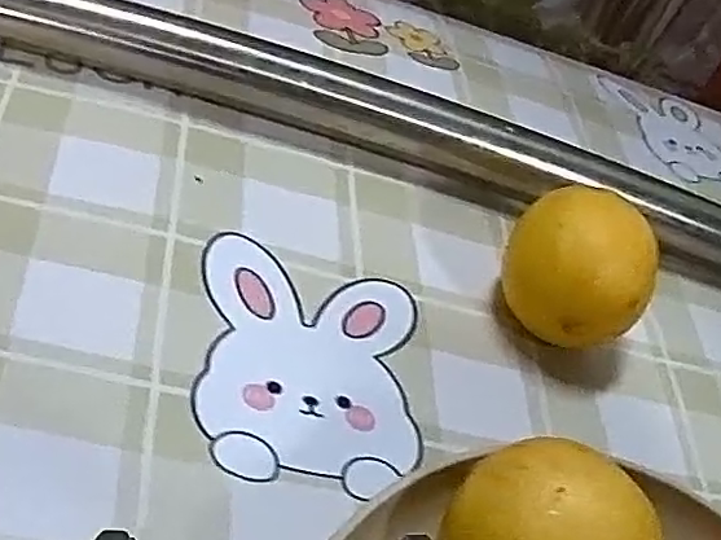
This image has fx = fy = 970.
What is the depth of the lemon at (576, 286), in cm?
33.1
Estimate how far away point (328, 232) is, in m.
0.336
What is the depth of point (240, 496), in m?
0.254
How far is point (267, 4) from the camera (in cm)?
43.8
